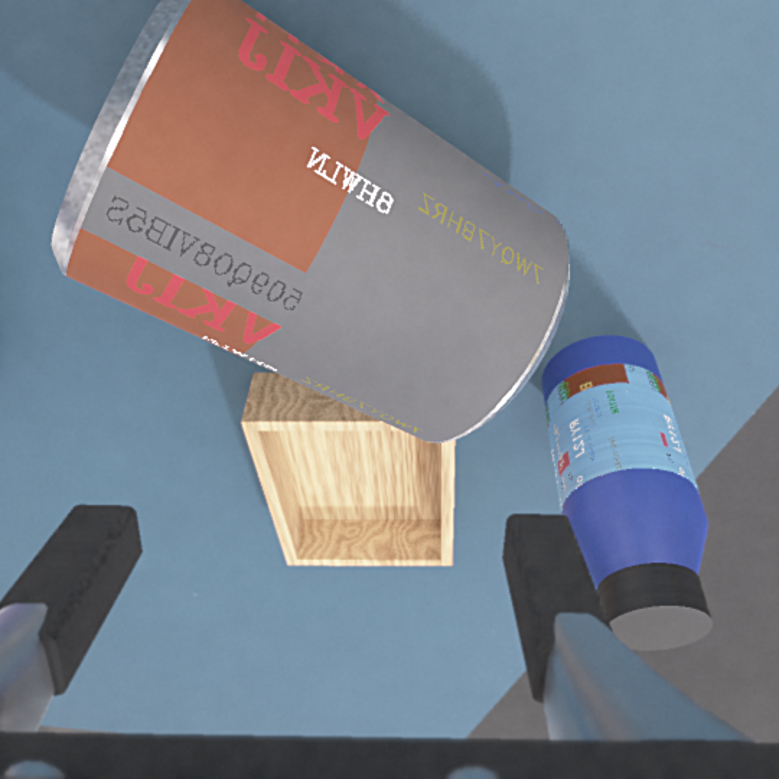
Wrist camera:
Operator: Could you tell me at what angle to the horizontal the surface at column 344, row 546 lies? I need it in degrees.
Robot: about 90°
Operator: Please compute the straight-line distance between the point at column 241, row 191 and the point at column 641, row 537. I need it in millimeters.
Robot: about 145 mm
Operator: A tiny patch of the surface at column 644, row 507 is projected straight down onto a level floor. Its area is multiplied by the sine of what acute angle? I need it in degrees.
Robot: about 24°
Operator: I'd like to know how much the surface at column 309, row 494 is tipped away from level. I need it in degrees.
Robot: about 0°
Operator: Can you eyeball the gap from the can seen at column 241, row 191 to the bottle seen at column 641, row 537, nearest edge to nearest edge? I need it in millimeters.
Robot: about 51 mm
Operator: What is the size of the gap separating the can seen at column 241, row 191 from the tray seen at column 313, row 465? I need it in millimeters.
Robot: about 28 mm
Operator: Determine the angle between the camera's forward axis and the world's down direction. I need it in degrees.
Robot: about 47°
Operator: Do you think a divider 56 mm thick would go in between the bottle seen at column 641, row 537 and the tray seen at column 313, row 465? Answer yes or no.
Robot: no
